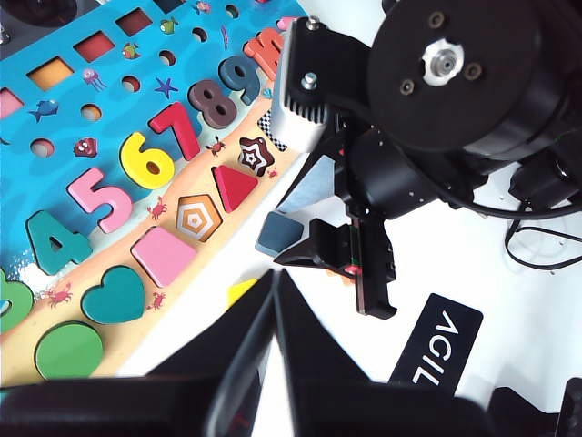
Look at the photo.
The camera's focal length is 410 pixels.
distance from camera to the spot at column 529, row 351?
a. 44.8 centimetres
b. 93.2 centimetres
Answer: a
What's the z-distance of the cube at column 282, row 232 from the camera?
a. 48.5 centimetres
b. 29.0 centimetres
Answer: b
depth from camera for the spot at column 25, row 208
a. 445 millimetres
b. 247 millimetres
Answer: b
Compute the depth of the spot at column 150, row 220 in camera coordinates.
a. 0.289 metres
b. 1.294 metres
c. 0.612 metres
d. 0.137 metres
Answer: a
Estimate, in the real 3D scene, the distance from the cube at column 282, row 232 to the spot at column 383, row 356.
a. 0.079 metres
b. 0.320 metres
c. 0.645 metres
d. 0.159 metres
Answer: d
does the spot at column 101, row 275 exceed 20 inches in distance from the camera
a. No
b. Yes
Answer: a
